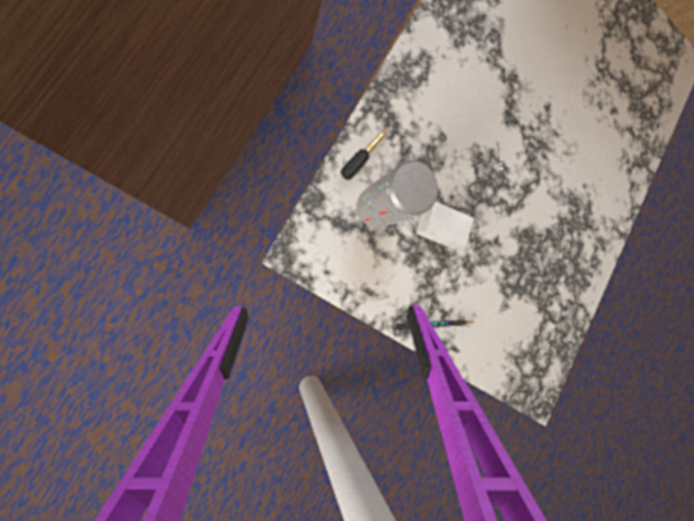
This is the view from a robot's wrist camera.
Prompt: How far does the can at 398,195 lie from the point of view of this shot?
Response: 34.6 cm.

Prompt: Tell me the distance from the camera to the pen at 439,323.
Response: 48.7 cm.

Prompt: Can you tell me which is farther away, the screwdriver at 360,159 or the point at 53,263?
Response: The point at 53,263.

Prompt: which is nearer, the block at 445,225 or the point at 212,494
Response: The block at 445,225.

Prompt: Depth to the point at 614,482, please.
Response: 172.1 cm.

